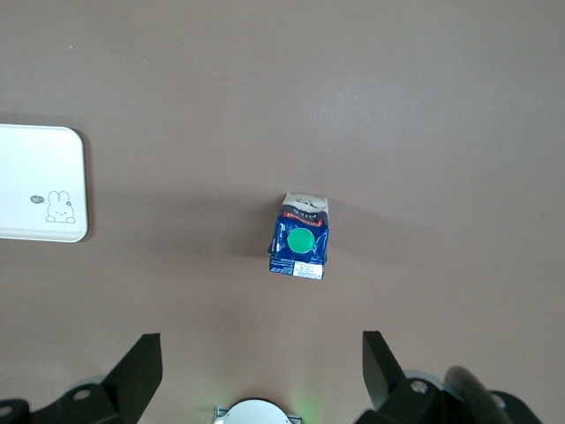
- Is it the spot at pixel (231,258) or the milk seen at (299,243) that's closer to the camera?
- The milk seen at (299,243) is the nearer one.
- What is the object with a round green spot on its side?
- It's a small blue carton with a white top.
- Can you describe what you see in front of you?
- A small blue and white carton with a green circle on it sits near the middle of a plain greyish-beige surface. At the left edge is part of a white object with rounded corners and a little bunny drawing. My dark gripper fingers show at the bottom, with a white rounded object between them.
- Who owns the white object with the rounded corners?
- I can't tell from the photo.
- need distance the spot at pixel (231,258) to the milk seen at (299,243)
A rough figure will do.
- It's about 26 centimetres.
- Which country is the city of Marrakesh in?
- Marrakesh is in Morocco.
